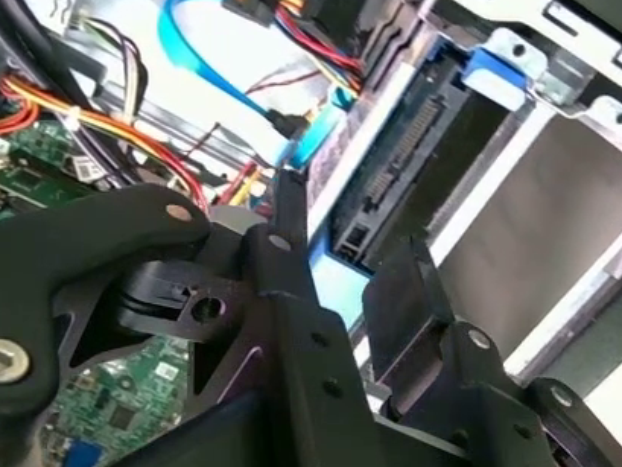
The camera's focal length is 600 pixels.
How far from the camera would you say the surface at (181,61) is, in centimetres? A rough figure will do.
16 centimetres.
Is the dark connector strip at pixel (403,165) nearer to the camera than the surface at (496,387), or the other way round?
The surface at (496,387).
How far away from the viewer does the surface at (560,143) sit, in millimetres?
279 millimetres.
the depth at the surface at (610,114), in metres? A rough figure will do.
0.17 metres.
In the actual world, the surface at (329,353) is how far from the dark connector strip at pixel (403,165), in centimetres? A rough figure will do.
11 centimetres.
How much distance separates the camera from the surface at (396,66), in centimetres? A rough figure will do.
18 centimetres.
